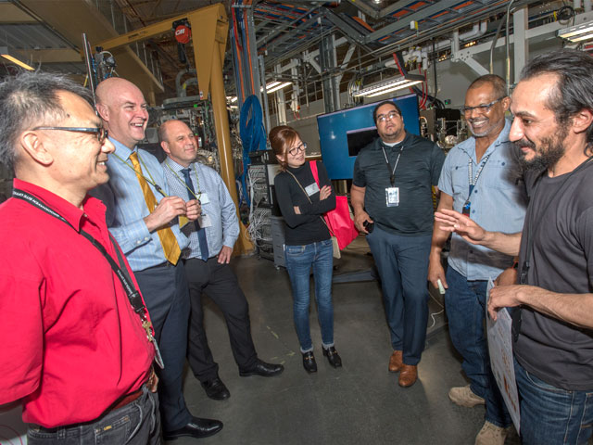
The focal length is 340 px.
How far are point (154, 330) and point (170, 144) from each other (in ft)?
3.84

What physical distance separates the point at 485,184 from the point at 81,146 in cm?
173

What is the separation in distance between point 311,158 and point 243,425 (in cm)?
449

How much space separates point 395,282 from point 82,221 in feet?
6.60

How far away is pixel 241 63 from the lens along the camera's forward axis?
5.22 m

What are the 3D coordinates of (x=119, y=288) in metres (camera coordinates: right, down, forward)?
(-0.52, 0.20, 1.03)

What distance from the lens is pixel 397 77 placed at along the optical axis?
195 inches

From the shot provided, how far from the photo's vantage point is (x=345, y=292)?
4132mm

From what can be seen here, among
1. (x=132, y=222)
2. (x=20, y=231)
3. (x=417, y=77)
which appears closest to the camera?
(x=20, y=231)

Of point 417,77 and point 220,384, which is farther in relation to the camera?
point 417,77

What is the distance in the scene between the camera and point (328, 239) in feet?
8.43

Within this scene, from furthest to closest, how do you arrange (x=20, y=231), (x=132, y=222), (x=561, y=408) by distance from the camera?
(x=132, y=222) > (x=561, y=408) > (x=20, y=231)

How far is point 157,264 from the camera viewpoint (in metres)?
1.73

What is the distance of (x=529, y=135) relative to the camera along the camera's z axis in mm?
1014

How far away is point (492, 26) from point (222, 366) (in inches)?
265

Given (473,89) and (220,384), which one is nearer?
(473,89)

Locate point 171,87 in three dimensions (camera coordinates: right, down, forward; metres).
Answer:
(-5.99, -6.49, 16.68)

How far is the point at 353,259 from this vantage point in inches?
208

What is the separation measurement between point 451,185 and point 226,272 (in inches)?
61.3

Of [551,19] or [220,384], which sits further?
[551,19]

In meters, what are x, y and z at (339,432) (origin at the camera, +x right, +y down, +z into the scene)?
(0.26, 1.24, 2.03)

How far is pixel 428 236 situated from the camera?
2.28 m

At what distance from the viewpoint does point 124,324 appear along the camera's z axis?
1.00 meters
